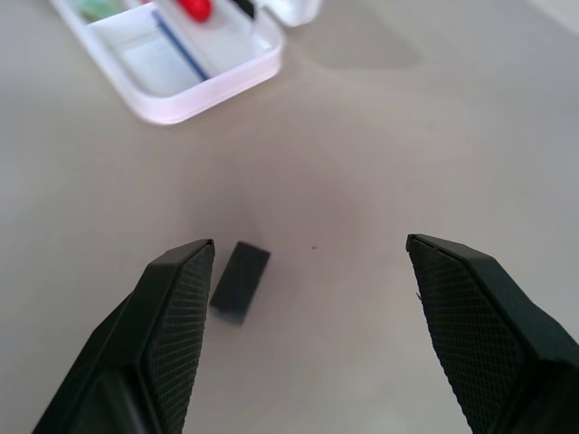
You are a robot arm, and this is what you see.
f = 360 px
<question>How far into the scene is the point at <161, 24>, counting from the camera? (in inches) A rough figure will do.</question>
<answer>Close to 8 inches.</answer>
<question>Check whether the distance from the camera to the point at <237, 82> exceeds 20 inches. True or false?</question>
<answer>False.</answer>
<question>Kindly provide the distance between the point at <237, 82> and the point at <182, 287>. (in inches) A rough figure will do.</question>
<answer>Around 6 inches.</answer>
